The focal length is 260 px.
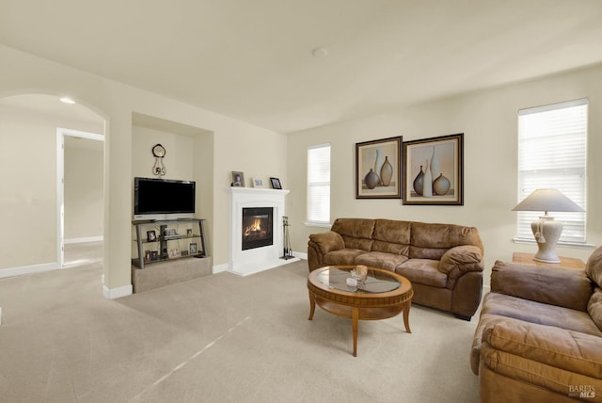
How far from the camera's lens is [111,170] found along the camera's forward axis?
318cm

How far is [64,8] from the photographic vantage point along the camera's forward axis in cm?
200

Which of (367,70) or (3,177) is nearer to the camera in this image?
(367,70)

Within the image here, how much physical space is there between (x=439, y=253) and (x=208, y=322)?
2.97 meters

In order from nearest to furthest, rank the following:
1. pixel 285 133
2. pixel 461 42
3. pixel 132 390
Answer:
pixel 132 390 → pixel 461 42 → pixel 285 133

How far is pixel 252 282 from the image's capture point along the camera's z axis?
12.7 ft

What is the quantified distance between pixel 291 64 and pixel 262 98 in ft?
3.36

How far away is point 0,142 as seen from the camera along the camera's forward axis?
3.99 meters

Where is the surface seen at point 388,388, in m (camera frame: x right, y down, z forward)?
(0.58, 1.24, 1.71)

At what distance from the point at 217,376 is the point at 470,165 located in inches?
150

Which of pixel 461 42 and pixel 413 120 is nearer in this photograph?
pixel 461 42

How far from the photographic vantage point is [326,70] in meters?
2.92

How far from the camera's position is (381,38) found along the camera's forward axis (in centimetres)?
233

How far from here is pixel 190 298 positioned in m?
3.23

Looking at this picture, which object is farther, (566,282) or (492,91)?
(492,91)

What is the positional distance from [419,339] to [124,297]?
341cm

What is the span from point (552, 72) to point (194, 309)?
191 inches

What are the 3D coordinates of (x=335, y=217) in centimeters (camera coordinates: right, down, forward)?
(66, 32, 495)

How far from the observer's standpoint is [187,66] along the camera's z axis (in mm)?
2854

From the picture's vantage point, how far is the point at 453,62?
2.74m

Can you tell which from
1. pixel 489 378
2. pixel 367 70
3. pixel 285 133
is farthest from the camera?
pixel 285 133

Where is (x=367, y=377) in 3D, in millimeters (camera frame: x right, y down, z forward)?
(466, 1233, 1814)

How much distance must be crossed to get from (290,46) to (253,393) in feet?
9.33
